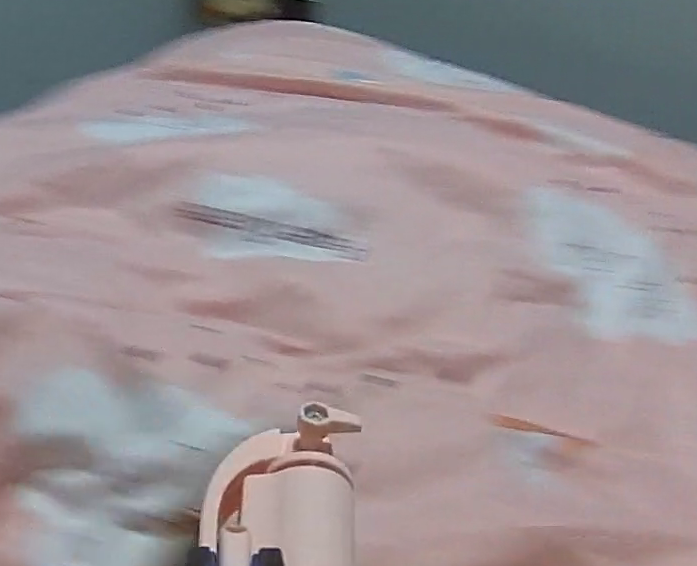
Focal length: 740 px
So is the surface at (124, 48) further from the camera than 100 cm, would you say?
yes
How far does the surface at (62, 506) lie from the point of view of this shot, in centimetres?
43.9 cm, roughly.
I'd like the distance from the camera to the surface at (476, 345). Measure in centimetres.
I'd say 60.9 cm.
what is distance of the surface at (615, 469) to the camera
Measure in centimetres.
Somewhere near 51.2 cm.
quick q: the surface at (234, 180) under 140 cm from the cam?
yes
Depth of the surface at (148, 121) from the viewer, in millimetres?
The depth is 932 mm.
